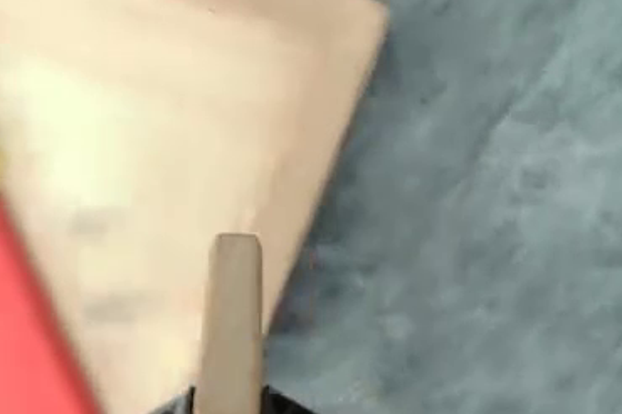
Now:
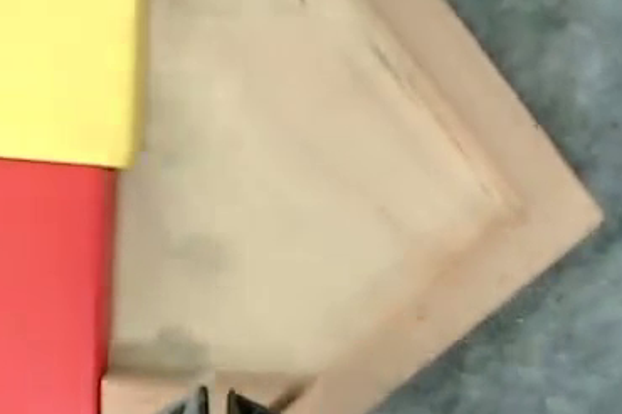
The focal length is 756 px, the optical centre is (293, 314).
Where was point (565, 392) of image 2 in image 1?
[485, 303]
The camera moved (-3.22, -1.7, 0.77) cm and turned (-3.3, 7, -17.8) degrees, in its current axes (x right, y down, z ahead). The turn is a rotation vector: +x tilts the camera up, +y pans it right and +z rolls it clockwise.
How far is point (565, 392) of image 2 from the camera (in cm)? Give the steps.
Same point in image 1: (485, 303)
Lens distortion: small
With the camera's turn undone = (485, 303) rotated by (3.3, -7, 17.8) degrees = (392, 305)
Disparity in x = 392 - 565 = -173 px
Pixels from centre = 392 - 293 = 99 px
Depth = (focal length · move right - pixels from centre · move ahead) / disparity = (756 · (-3.22) - 99 · 0.77) / (-173) = (-2434.32 - 76.23) / (-173) = -2510.55 / (-173) = 14.5 cm
